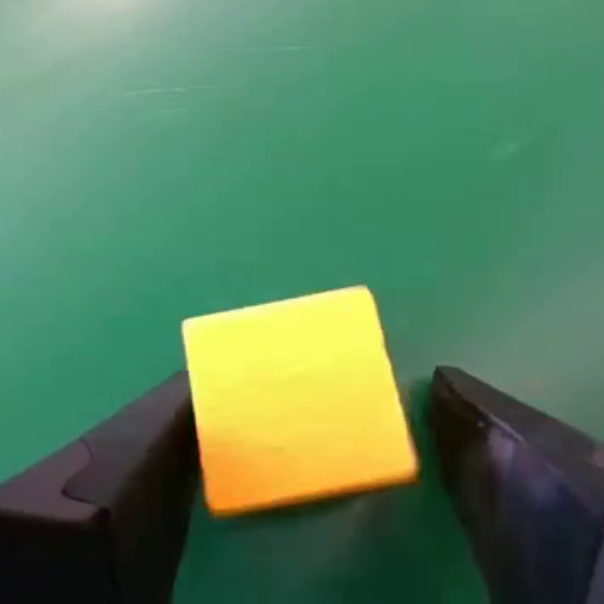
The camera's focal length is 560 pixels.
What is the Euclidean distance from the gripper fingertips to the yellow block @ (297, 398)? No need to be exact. about 3 centimeters
